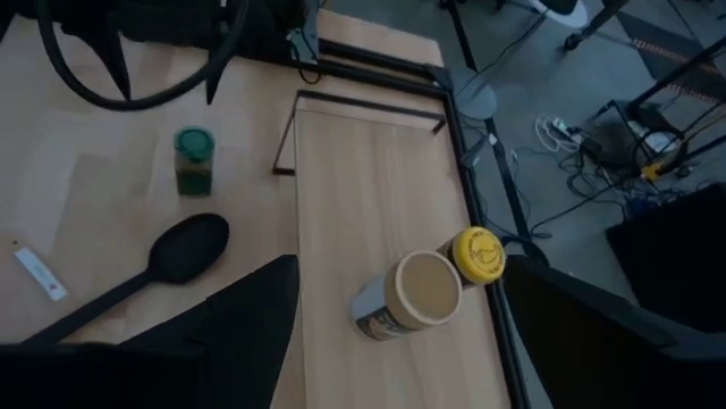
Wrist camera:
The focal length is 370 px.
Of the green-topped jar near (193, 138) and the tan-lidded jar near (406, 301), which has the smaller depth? the tan-lidded jar
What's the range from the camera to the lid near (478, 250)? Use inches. about 12.7 in
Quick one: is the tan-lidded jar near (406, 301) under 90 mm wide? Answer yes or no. yes
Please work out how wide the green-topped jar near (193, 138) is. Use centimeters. about 4.1 cm
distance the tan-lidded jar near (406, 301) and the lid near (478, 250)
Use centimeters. about 8.9 cm
